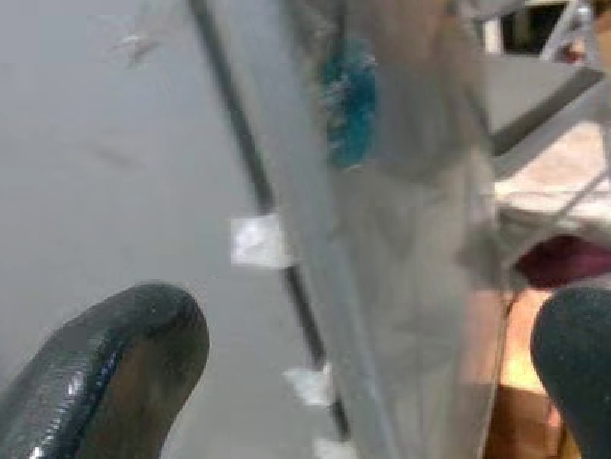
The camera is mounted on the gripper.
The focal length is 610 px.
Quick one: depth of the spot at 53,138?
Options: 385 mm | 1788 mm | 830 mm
385 mm
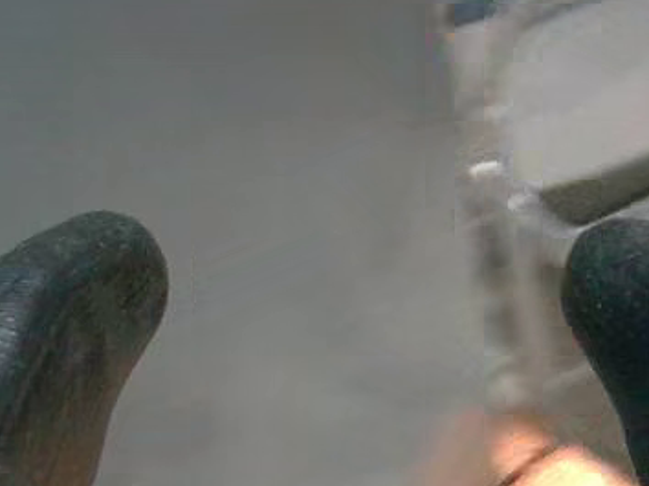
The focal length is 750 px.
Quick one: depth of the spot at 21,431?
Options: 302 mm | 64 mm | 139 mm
64 mm
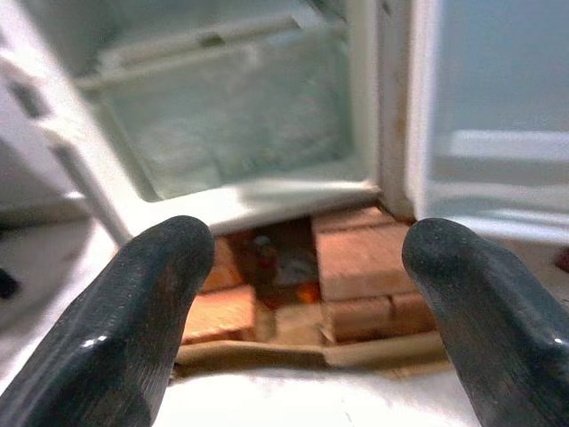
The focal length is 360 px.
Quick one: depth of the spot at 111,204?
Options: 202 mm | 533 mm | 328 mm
533 mm
